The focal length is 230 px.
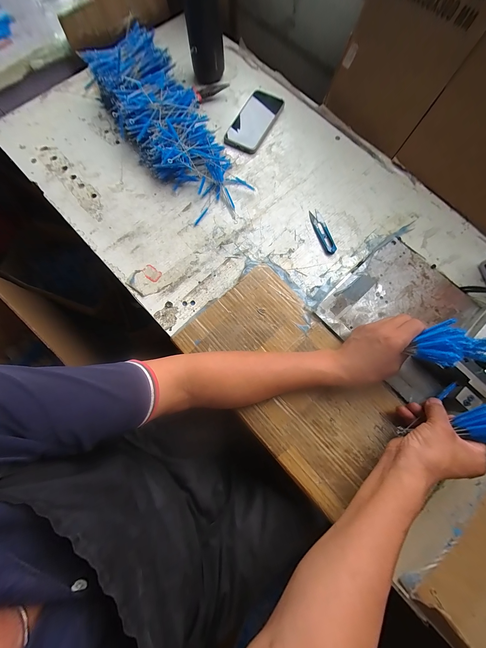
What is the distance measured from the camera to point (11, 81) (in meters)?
0.540

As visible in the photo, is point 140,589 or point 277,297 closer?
point 140,589

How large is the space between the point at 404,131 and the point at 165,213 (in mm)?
519

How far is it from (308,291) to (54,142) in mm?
635

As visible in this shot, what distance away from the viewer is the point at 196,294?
0.425 metres

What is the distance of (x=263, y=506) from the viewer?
0.402m

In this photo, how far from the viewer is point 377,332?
0.330 meters

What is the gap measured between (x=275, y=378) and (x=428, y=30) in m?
0.647

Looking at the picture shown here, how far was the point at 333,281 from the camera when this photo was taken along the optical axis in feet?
1.420

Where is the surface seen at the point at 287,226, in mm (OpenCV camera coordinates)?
(90, -196, 460)

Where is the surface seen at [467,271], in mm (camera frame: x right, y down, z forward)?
(433, -102, 442)

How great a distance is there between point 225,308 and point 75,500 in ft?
1.003

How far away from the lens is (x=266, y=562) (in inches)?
14.12

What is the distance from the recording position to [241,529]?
38.5cm

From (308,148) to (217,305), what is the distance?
42.0 centimetres

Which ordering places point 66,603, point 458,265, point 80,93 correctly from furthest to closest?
point 80,93 > point 458,265 > point 66,603

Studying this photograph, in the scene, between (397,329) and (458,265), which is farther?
(458,265)

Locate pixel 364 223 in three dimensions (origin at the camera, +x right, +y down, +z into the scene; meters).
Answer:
(0.246, -0.204, 0.465)

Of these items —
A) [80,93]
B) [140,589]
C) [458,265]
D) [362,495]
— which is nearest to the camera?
[140,589]

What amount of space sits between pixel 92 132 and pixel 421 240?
2.431 feet

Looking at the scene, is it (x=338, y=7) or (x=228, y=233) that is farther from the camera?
(x=338, y=7)

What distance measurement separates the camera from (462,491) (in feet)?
1.139

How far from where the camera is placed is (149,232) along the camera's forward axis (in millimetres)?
450
